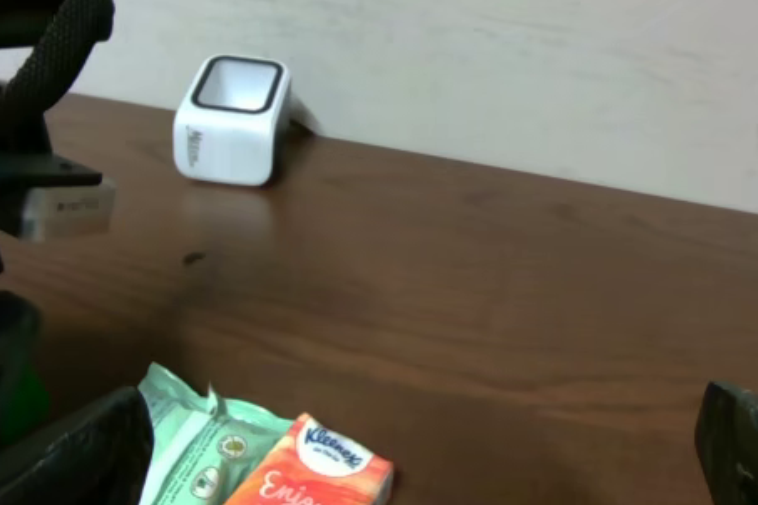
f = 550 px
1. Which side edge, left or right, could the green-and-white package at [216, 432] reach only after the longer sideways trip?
right
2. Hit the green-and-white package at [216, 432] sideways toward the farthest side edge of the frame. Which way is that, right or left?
right
